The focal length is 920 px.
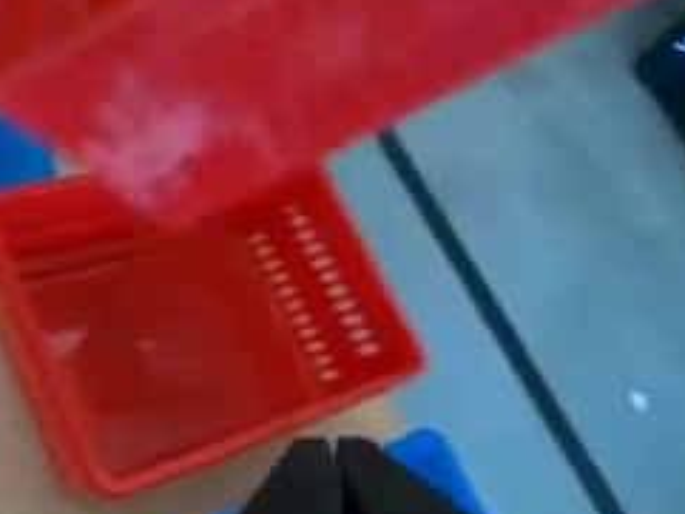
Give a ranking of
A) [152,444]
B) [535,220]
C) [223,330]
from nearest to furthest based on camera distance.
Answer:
[152,444], [223,330], [535,220]

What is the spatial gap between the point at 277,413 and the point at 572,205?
210.0 centimetres

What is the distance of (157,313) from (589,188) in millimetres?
2215

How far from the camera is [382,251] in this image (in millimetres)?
1948

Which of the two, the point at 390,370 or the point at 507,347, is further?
the point at 507,347

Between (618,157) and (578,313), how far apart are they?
2.032 feet

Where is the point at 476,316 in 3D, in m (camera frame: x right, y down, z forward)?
(0.275, 0.130, 1.997)

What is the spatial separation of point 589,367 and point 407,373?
1.83 meters

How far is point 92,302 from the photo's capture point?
1.221ft

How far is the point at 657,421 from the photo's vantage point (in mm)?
2148

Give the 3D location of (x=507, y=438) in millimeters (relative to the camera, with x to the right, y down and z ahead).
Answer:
(323, 366, 1865)

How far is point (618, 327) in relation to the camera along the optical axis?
2244mm

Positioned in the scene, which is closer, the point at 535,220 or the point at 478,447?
the point at 478,447

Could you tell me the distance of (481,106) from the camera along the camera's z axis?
2.42 m

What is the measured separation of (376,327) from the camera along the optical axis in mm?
387

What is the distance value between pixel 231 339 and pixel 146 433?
6.4cm

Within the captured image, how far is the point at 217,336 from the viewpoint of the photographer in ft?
1.31

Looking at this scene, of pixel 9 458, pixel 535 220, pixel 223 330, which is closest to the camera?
pixel 223 330

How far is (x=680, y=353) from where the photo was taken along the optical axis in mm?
2325

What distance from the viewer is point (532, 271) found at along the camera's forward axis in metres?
2.18

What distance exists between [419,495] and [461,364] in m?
1.84

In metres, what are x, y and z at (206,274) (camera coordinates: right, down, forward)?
(-0.062, 0.008, 0.411)
